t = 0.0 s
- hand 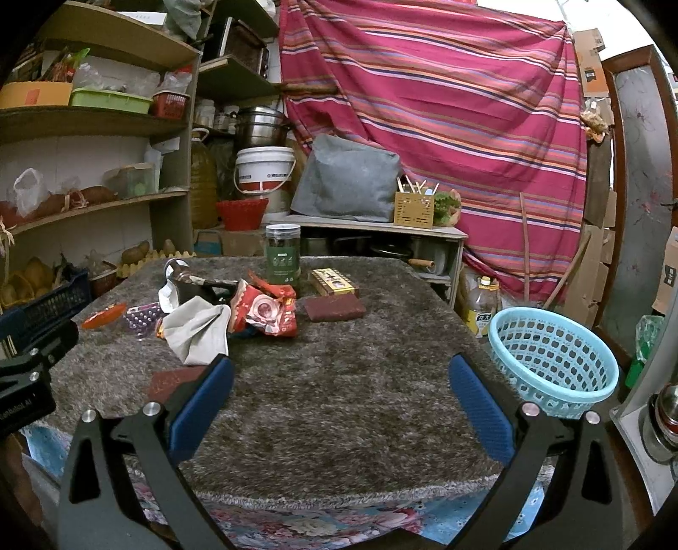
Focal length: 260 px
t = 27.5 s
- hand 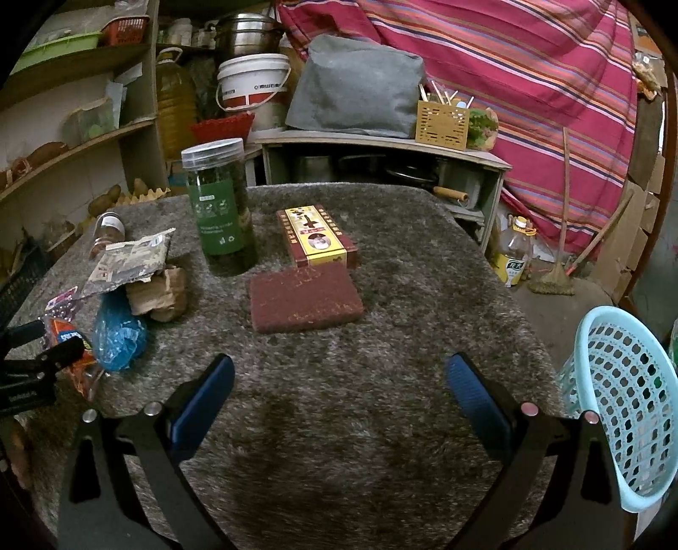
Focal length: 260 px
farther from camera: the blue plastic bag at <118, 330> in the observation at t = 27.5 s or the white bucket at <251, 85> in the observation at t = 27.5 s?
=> the white bucket
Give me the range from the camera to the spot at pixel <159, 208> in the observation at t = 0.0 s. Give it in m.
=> 0.926 m
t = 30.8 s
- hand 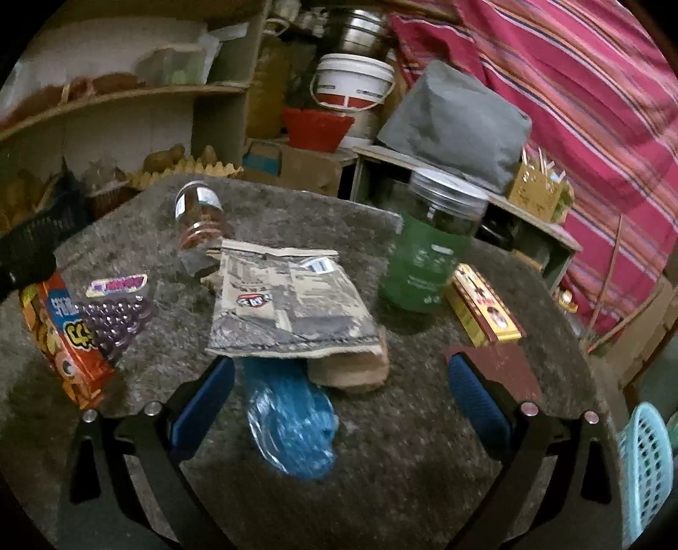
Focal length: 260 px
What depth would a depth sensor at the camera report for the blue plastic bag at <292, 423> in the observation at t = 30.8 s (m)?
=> 0.111 m
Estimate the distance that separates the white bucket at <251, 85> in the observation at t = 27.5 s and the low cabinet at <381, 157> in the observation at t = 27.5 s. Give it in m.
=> 0.561 m
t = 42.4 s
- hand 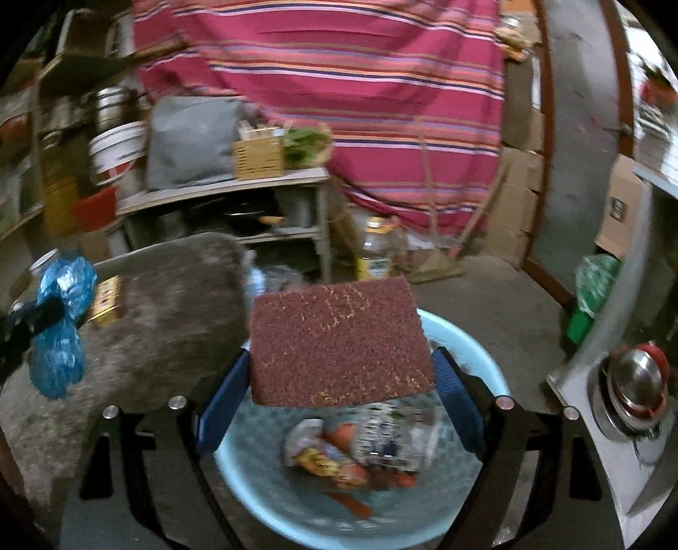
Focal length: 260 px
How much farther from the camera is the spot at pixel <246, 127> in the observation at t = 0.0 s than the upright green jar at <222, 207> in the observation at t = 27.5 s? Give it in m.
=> 0.848 m
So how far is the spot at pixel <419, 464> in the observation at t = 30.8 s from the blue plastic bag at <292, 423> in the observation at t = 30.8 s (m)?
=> 0.084 m
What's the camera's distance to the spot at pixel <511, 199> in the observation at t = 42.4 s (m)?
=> 1.242 m
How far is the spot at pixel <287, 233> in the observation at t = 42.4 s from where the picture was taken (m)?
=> 0.855 m
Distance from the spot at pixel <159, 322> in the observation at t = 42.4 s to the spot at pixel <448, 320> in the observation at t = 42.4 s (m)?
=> 1.013 m
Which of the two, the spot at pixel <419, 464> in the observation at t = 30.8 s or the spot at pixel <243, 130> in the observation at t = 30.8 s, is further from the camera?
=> the spot at pixel <243, 130> in the observation at t = 30.8 s
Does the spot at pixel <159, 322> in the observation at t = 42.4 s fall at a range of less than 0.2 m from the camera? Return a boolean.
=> false
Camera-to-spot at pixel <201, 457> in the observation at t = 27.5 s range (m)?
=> 0.105 m
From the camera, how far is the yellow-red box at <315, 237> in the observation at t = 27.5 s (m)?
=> 0.259 m
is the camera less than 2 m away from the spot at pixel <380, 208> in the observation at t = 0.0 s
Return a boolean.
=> true
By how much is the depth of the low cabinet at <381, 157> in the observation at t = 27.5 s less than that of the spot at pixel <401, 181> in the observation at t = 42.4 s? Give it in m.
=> 0.392 m
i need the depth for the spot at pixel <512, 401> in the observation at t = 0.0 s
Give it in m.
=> 0.065 m
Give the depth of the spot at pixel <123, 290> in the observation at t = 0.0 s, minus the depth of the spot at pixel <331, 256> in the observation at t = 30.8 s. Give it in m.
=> 0.226 m
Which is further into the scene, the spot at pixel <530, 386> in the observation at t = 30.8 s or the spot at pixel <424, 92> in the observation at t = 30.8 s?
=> the spot at pixel <424, 92> in the observation at t = 30.8 s
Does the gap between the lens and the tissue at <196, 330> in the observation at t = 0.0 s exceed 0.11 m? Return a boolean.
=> true
